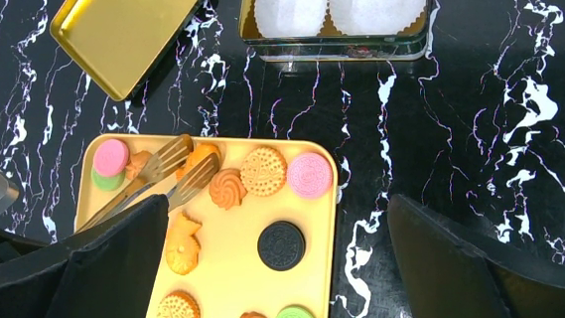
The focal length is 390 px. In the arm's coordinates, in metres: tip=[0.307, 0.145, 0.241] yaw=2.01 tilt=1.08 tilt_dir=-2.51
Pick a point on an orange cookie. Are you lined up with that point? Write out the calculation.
Orange cookie: pixel (179, 310)
Going straight down, the gripper lands at: (365, 213)
Offset right in the image ≈ -0.191 m
Offset up in the image ≈ -0.096 m
Image right, in the arm's axes = (cos(yaw), sin(yaw)) = (cos(2.01), sin(2.01)) = (-0.425, 0.905)
Image up, in the arm's axes = (-sin(yaw), cos(yaw)) = (-0.905, -0.425)
Move = offset right * image right + offset up * image up = -0.191 * (-0.425, 0.905) + (-0.096) * (-0.905, -0.425) = (0.168, -0.132) m
Goal = tip + move = (0.307, 0.145) + (0.168, -0.132) = (0.475, 0.013) m
Length of the move = sqrt(0.168^2 + (-0.132)^2) = 0.214 m
Lined up (within 0.02 m)? 0.214 >= 0.02, so no
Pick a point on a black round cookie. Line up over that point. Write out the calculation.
Black round cookie: pixel (282, 242)
Going straight down, the gripper lands at: (365, 213)
Offset right in the image ≈ -0.076 m
Offset up in the image ≈ -0.027 m
Image right, in the arm's axes = (cos(yaw), sin(yaw)) = (cos(2.01), sin(2.01)) = (-0.425, 0.905)
Image up, in the arm's axes = (-sin(yaw), cos(yaw)) = (-0.905, -0.425)
Move = offset right * image right + offset up * image up = -0.076 * (-0.425, 0.905) + (-0.027) * (-0.905, -0.425) = (0.057, -0.057) m
Goal = tip + move = (0.307, 0.145) + (0.057, -0.057) = (0.364, 0.088) m
Length of the move = sqrt(0.057^2 + (-0.057)^2) = 0.081 m
Lined up before moving (within 0.02 m)? 0.081 >= 0.02, so no
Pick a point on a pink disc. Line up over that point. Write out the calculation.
Pink disc: pixel (309, 169)
Going straight down, the gripper lands at: (365, 213)
Offset right in the image ≈ -0.049 m
Offset up in the image ≈ 0.042 m
Image right, in the arm's axes = (cos(yaw), sin(yaw)) = (cos(2.01), sin(2.01)) = (-0.425, 0.905)
Image up, in the arm's axes = (-sin(yaw), cos(yaw)) = (-0.905, -0.425)
Move = offset right * image right + offset up * image up = -0.049 * (-0.425, 0.905) + 0.042 * (-0.905, -0.425) = (-0.017, -0.062) m
Goal = tip + move = (0.307, 0.145) + (-0.017, -0.062) = (0.290, 0.083) m
Length of the move = sqrt((-0.017)^2 + (-0.062)^2) = 0.064 m
Lined up before moving (within 0.02 m)? 0.064 >= 0.02, so no
